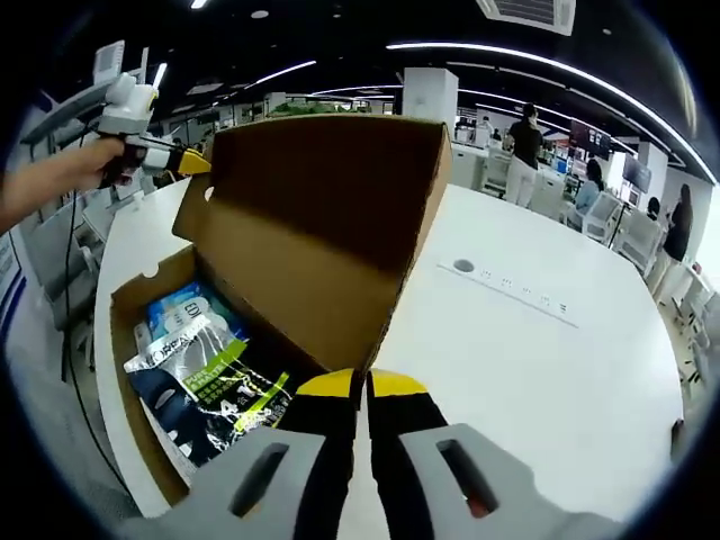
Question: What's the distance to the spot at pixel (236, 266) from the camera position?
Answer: 21.1 centimetres

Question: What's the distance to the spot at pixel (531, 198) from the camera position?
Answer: 209.0 centimetres

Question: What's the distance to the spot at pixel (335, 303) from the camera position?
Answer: 15.5 centimetres

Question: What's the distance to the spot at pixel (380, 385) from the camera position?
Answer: 9.2 centimetres

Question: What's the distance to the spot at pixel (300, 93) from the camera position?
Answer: 528.4 centimetres

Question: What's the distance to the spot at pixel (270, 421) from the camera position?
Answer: 13.6 centimetres

